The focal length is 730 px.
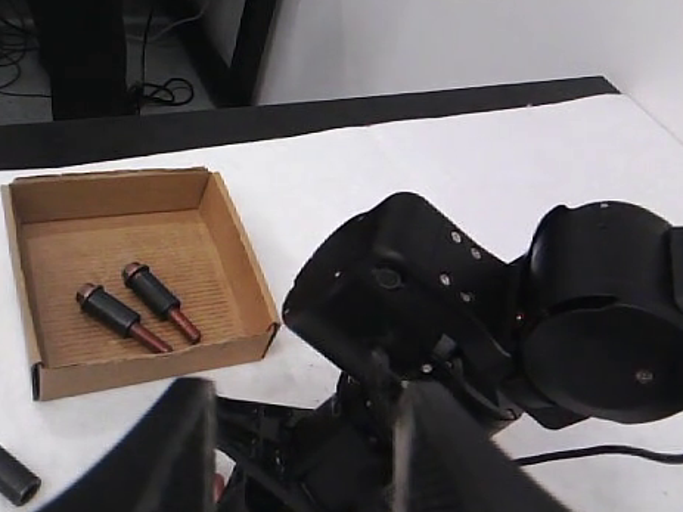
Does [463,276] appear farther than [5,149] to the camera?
No

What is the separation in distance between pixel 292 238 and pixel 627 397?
1.157 feet

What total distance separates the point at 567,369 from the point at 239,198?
380 millimetres

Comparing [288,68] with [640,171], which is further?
[288,68]

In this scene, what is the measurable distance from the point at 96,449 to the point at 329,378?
0.522 ft

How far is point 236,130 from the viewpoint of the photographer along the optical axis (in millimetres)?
657

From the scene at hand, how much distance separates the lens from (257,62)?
168.7 cm

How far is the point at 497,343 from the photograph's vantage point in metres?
0.269

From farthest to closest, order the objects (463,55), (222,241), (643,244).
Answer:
(463,55) → (222,241) → (643,244)

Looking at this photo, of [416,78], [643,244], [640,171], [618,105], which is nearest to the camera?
[643,244]

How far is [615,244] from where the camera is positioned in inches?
10.45

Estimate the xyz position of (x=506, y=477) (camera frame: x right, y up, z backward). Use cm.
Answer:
(1.9, -2.6, -8.9)

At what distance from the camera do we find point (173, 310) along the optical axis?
1.597 ft

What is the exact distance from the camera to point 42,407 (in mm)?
428

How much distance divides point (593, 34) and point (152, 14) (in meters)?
1.454

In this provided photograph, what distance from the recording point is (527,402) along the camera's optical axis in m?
0.284

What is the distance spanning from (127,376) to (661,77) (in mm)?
706

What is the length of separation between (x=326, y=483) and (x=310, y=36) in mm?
1277

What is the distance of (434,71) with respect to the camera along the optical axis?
46.49 inches

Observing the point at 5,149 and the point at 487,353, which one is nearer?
the point at 487,353

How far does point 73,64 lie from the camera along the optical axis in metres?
1.245

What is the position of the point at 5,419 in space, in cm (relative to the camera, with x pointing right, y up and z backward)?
(-19.4, -9.5, -41.7)

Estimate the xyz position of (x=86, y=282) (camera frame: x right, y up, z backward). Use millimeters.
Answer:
(-176, -18, -495)
